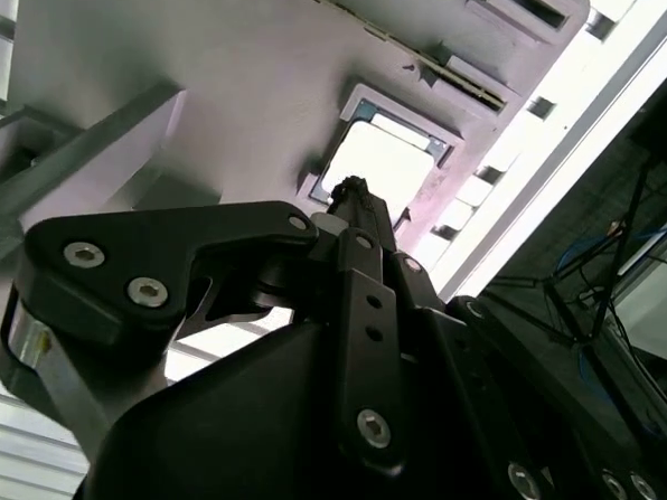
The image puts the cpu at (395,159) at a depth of 0.204 m.
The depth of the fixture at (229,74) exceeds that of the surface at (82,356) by 0.128 m.
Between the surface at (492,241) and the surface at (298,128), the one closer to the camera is the surface at (298,128).
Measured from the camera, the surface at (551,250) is 1.243 m away.
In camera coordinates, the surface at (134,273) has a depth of 0.077 m.
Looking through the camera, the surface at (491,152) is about 0.224 m away.
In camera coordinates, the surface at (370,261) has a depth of 0.118 m.
